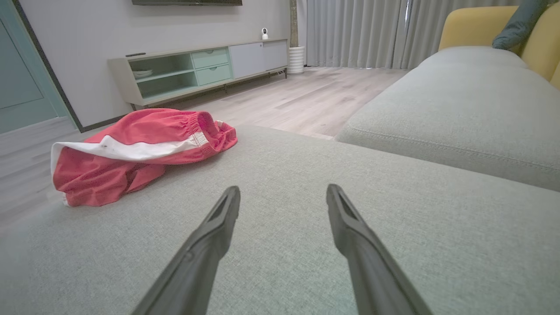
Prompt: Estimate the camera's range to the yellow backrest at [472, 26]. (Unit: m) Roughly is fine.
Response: about 1.80 meters

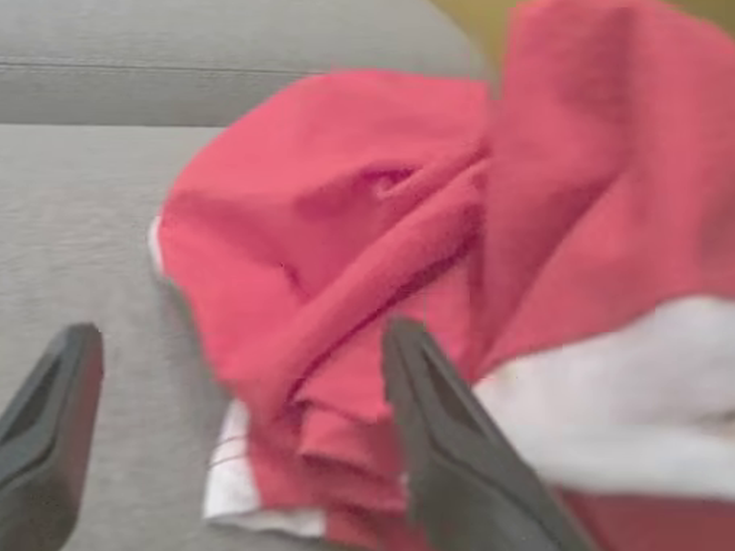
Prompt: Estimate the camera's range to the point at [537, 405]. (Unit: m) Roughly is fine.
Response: about 0.13 meters

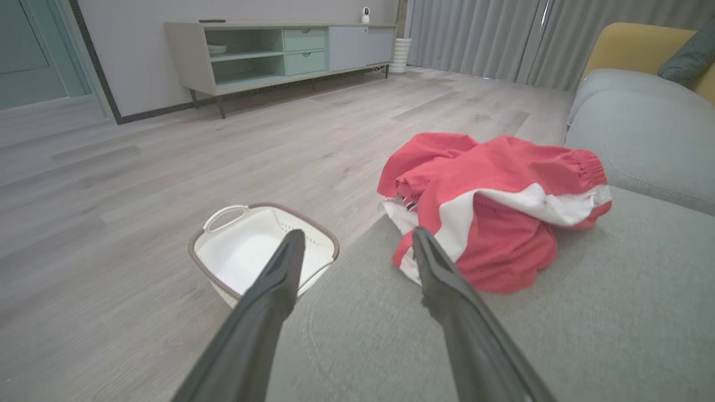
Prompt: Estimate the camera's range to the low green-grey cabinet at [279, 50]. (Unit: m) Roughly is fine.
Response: about 1.84 meters

